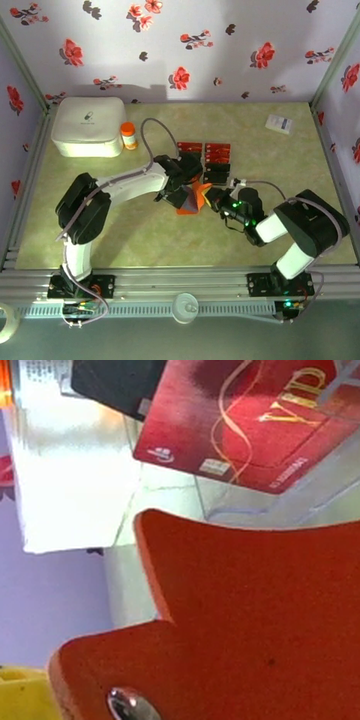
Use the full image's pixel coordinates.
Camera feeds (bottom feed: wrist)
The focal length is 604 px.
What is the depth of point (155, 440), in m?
0.187
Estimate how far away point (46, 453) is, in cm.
43.2
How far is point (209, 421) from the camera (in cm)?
16.9
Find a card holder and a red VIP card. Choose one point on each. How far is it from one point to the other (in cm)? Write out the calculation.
Card holder: pixel (322, 657), depth ~ 12.3 cm
Red VIP card: pixel (252, 418), depth ~ 16.3 cm
Offset in the image plane ~ 5.9 cm
Depth offset = 16.3 - 12.3 = 4.0 cm
Straight-line distance = sqrt(offset in the image plane**2 + depth offset**2) = sqrt(5.9**2 + 4.0**2) = 7.1 cm
